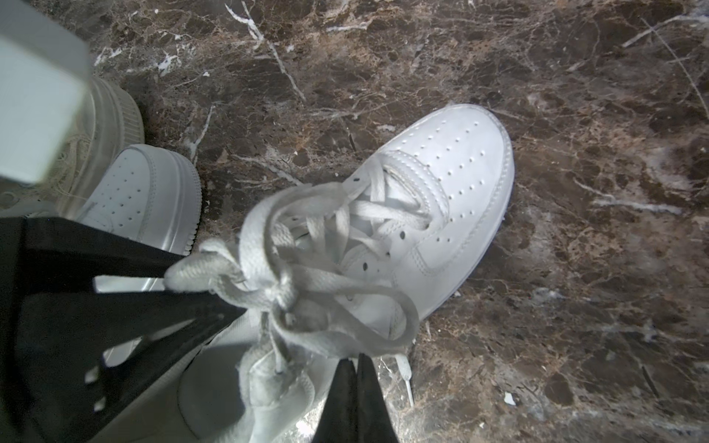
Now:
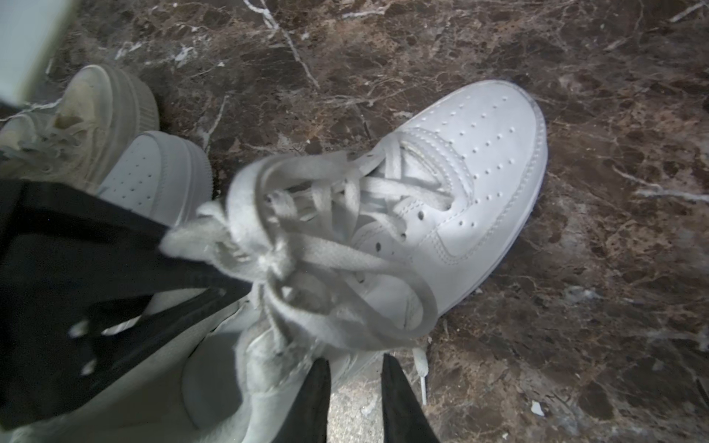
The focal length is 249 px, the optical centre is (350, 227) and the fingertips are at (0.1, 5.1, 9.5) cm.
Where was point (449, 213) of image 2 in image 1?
[427, 232]
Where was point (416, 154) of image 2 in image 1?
[398, 177]
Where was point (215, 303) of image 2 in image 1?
[214, 326]
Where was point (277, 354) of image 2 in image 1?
[278, 373]
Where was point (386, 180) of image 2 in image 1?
[371, 203]
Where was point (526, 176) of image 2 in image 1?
[495, 194]
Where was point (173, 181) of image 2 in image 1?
[163, 195]
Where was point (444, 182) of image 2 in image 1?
[423, 203]
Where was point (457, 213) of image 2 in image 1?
[435, 231]
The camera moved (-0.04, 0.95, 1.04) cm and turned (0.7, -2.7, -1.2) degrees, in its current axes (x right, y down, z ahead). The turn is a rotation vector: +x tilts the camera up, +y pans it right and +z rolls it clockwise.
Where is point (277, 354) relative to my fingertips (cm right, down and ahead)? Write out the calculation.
In image 1: (278, 373)
Lens distortion: small, but non-square pixels can throw off triangulation
Depth ≈ 8.4 cm
Right of the camera ≈ -2.5 cm
Down from the camera ≈ 4.0 cm
Offset = (right, down, depth) - fingertips = (-2.5, 4.0, 8.4) - (0.1, 5.1, 9.5) = (-2.6, -1.1, -1.1) cm
Between the fingers? maybe
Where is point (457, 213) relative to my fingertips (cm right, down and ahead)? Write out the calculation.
In image 1: (435, 231)
Lens distortion: small, but non-square pixels can throw off triangulation
Depth ≈ 14.3 cm
Right of the camera = (x - centre x) * depth / focal length = (457 - 350) * 14.3 / 249 = 6.1 cm
Down from the camera = (y - centre y) * depth / focal length = (213 - 227) * 14.3 / 249 = -0.8 cm
Offset = (right, down, depth) - fingertips = (6.1, -0.8, 14.3) - (0.1, 5.1, 9.5) = (6.0, -5.9, 4.8) cm
Between the fingers? no
